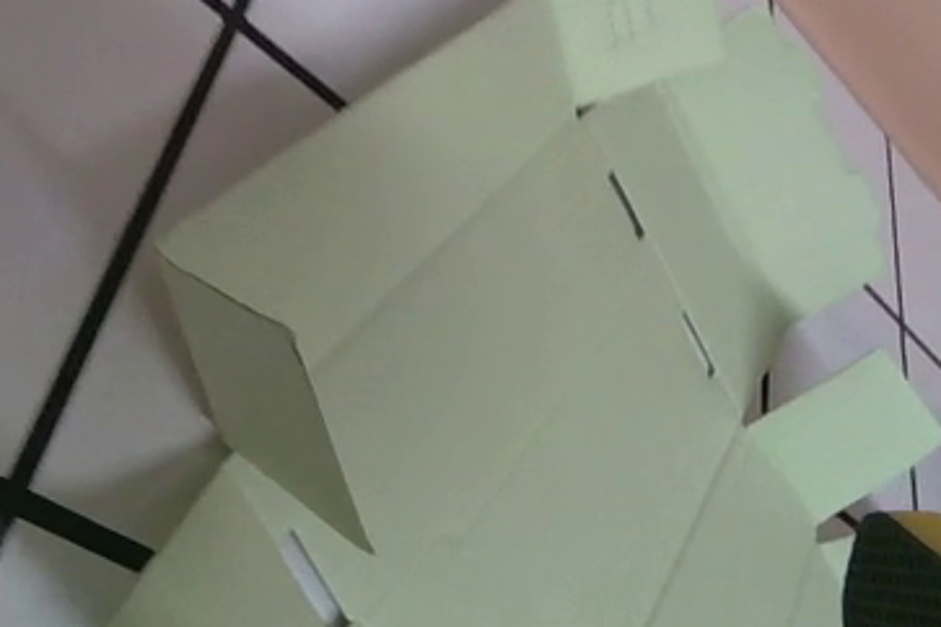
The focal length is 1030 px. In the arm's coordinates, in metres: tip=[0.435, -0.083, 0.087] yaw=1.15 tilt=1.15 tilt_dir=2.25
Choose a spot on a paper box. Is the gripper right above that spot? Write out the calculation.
Paper box: at (496, 560)
Spot straight below the gripper: (29, 613)
Error right in the image: about 0.098 m
Error up in the image: about 0.016 m
Image right, in the arm's axes = (cos(yaw), sin(yaw)) = (cos(1.15), sin(1.15)) = (0.408, 0.913)
Image up, in the arm's axes = (-sin(yaw), cos(yaw)) = (-0.913, 0.408)
Move = error right * image right + error up * image up = 0.098 * (0.408, 0.913) + 0.016 * (-0.913, 0.408) = (0.025, 0.096) m
New position = tip + move = (0.435, -0.083) + (0.025, 0.096) = (0.460, 0.013) m
Distance to move = sqrt(0.025^2 + 0.096^2) = 0.099 m
Lined up (within 0.02 m)? 0.099 >= 0.02, so no
